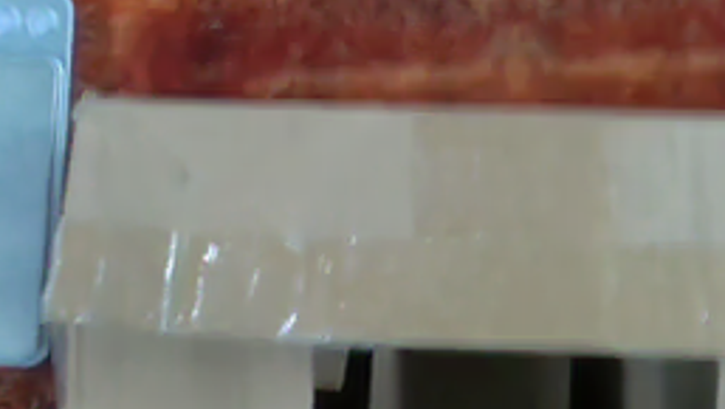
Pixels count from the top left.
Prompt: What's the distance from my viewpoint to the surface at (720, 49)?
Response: Measured from the camera, the surface at (720, 49) is 445 mm away.

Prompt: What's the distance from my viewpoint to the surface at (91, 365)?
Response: Measured from the camera, the surface at (91, 365) is 300 mm away.

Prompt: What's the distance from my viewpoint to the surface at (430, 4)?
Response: Measured from the camera, the surface at (430, 4) is 444 mm away.

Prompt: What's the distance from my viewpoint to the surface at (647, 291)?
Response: Measured from the camera, the surface at (647, 291) is 291 mm away.

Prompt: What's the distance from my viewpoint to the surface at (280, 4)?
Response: Measured from the camera, the surface at (280, 4) is 443 mm away.

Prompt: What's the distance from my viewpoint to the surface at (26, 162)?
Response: Measured from the camera, the surface at (26, 162) is 427 mm away.

